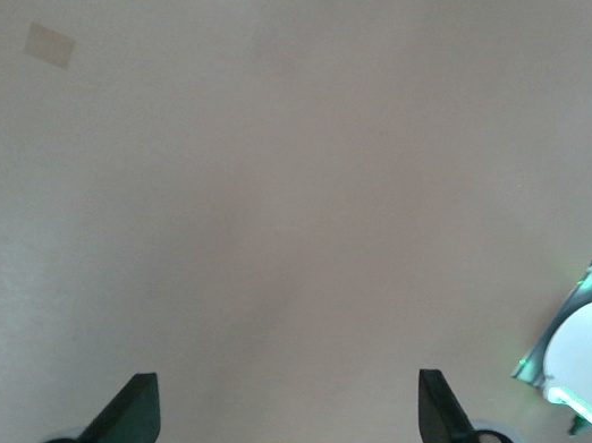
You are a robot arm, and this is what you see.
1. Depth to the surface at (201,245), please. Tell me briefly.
Depth: 41.3 cm.
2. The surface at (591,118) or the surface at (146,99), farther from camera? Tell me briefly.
I think the surface at (591,118).
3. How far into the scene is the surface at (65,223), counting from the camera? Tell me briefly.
Looks like 37.7 cm.
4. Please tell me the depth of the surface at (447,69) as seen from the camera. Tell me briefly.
Close to 42.0 cm.
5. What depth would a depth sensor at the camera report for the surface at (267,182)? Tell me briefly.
Roughly 41.0 cm.
